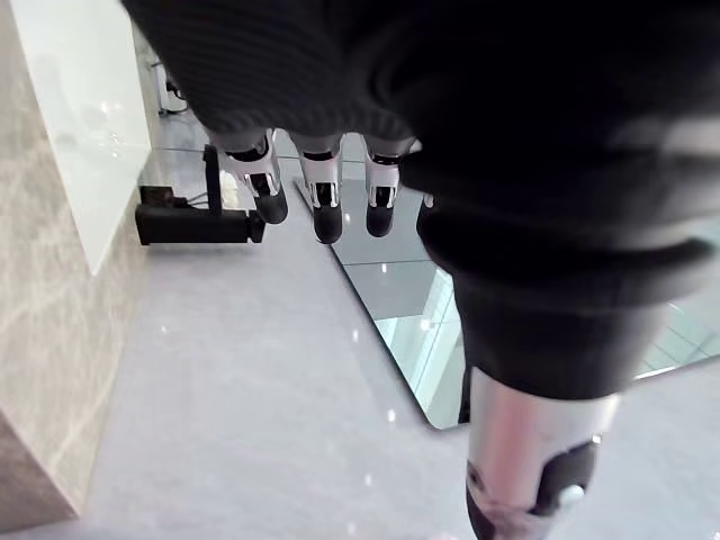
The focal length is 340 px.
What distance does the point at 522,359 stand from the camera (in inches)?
2.60

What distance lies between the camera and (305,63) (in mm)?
62

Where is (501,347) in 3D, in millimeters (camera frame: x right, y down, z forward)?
(26, 13, 68)

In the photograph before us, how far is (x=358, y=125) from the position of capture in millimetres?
77

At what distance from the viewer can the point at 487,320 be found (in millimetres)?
67

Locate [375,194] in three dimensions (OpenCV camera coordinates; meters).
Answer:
(0.003, -0.048, 0.181)

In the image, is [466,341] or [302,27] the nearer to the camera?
[302,27]

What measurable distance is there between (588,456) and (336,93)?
3.79 inches

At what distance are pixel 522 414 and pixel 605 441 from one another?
417 mm

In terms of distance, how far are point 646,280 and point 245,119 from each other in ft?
0.290

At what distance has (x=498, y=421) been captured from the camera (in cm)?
7.5

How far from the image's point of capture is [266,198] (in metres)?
0.176

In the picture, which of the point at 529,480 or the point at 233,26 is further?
the point at 529,480

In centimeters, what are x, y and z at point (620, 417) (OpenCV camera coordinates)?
(30.8, 16.5, 41.6)

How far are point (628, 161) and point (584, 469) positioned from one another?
0.231 ft

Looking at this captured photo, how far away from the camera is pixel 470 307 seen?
0.227 ft

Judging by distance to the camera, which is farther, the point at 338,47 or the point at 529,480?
the point at 529,480

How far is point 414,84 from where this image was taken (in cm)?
5.5

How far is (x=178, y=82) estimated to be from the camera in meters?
0.073

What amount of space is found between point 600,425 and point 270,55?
0.100 meters
